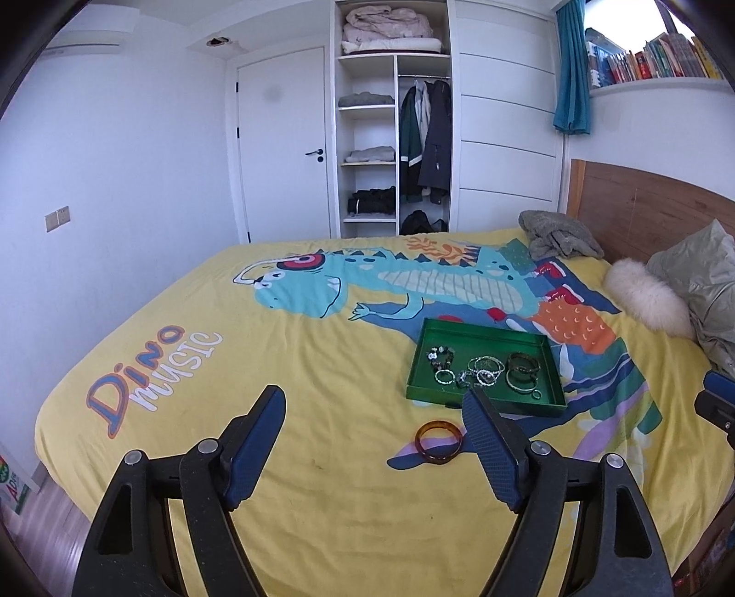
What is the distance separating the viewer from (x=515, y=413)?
43.3cm

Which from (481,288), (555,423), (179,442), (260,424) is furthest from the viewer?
(481,288)

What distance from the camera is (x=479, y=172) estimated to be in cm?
145.2

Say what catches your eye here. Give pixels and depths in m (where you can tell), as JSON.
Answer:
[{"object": "open wardrobe", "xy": [390, 137]}, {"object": "pale jacket", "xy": [698, 271]}, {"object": "amber bangle", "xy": [438, 460]}, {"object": "white fluffy cushion", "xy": [648, 300]}, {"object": "grey garment", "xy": [560, 239], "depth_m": 0.838}, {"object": "bead bracelet", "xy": [440, 355]}]

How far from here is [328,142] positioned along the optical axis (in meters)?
1.95

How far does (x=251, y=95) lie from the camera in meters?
1.75

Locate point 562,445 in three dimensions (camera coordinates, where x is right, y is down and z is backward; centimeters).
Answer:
(31.5, 22.1, -36.0)

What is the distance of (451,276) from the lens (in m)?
0.91

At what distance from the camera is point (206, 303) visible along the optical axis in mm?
799

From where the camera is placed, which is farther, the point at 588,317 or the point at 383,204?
the point at 383,204

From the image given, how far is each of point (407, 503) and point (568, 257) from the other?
95.4 cm

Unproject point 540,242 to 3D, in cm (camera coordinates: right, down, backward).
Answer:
(62.6, -26.5, -90.9)

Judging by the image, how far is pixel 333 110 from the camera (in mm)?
1361

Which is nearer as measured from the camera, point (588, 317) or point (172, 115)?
point (588, 317)

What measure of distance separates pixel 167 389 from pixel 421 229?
177.4 centimetres

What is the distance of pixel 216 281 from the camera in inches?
37.20

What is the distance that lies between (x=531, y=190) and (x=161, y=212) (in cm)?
243.1

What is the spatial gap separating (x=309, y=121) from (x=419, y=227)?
1.26m
